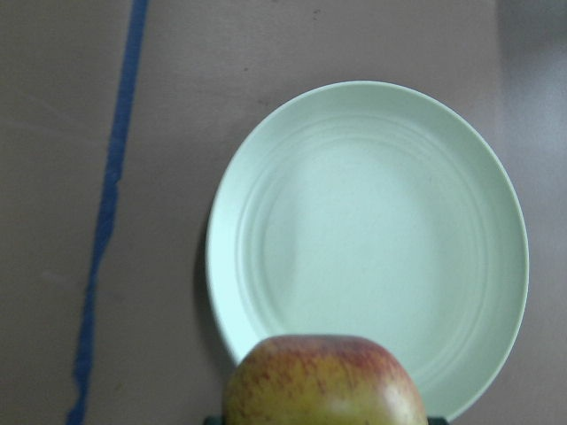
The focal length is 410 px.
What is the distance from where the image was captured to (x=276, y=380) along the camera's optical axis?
0.427 ft

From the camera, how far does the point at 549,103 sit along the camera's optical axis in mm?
359

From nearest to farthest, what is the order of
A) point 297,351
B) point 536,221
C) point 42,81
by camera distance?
point 297,351 < point 42,81 < point 536,221

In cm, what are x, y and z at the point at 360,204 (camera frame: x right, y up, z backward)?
(5.4, 0.5, -29.3)

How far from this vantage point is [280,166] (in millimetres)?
276

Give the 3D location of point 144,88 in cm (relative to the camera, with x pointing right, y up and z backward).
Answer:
(-9.3, 8.2, -27.2)

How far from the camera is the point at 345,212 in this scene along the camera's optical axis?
28.9cm

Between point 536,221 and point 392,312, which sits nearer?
point 392,312

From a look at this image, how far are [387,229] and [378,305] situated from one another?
0.05 m

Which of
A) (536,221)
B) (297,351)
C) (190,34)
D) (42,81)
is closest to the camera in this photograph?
(297,351)

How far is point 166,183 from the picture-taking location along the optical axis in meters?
0.27

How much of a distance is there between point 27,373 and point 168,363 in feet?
0.25

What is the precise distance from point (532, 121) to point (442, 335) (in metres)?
0.20

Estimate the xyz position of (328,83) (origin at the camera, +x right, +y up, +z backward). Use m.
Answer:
(0.033, 0.095, -0.306)

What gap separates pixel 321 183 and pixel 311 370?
0.17 m

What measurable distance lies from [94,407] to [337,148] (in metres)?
0.22

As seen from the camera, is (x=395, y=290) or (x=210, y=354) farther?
(x=395, y=290)

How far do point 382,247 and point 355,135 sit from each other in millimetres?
83

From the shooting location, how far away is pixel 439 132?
301 millimetres

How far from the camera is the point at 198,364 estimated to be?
0.840 feet

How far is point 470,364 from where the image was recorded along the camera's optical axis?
28.0 cm

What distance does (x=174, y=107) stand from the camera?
10.81 inches
